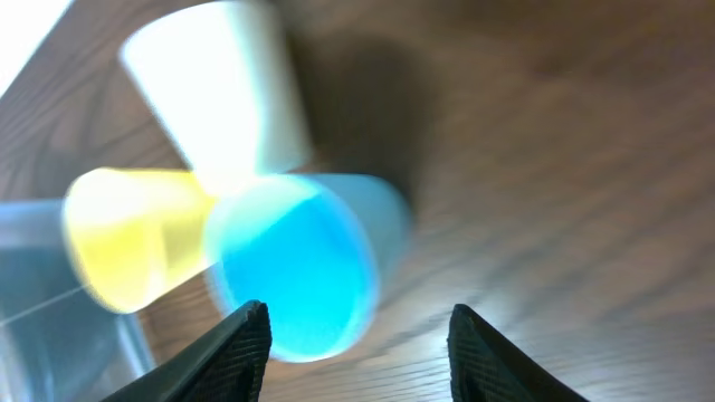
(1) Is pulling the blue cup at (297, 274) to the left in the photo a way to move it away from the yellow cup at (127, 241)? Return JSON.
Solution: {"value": "no"}
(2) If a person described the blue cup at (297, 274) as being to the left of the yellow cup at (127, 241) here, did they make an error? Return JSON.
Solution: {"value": "yes"}
